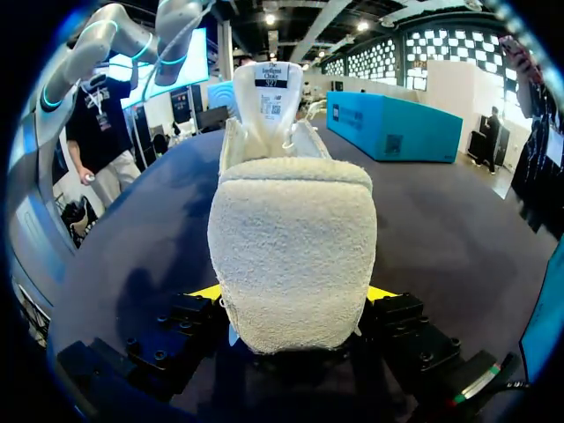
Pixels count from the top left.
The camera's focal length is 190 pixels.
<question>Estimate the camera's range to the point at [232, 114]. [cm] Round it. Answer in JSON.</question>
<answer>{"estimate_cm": 250}</answer>
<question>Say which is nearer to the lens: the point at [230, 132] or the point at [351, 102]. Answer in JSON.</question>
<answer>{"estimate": "point at [230, 132]"}</answer>
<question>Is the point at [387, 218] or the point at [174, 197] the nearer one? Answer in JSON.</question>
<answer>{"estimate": "point at [387, 218]"}</answer>
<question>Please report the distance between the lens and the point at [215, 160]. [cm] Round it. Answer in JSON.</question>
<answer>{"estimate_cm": 41}</answer>
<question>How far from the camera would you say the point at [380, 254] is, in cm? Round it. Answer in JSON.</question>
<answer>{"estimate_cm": 17}</answer>
